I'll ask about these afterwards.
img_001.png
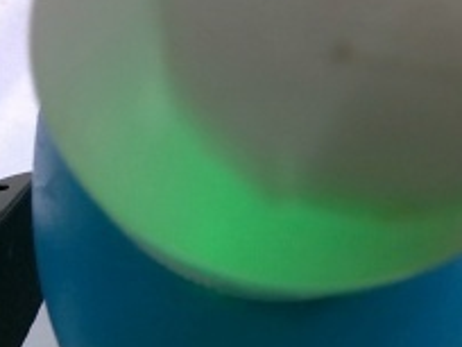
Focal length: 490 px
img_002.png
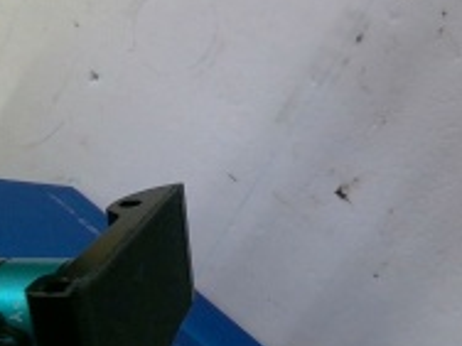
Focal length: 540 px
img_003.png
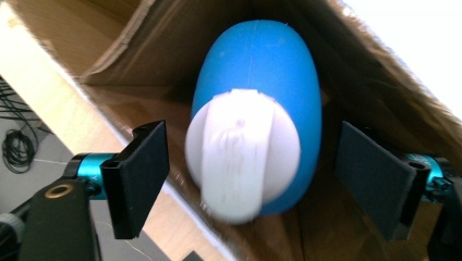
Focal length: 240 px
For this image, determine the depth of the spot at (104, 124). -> About 32.1 centimetres.
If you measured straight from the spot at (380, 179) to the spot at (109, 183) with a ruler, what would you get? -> About 8.5 centimetres.
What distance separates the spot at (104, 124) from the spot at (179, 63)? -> About 21.4 centimetres.
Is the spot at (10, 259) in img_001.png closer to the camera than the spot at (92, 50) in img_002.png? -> Yes.
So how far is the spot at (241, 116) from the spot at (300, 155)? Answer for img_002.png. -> About 3.8 centimetres.
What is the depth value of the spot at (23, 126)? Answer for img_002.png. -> About 33.7 centimetres.
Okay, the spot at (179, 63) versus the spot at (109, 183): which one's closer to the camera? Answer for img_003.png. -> The spot at (109, 183).
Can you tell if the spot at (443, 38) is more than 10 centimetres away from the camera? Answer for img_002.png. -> Yes.
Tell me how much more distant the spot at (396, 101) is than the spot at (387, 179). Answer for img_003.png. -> About 2.8 centimetres.
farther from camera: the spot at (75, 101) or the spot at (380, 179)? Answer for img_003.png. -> The spot at (75, 101).
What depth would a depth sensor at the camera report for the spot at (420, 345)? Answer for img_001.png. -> About 7.6 centimetres.
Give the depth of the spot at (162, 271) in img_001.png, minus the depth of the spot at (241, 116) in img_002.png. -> -21.1 centimetres.
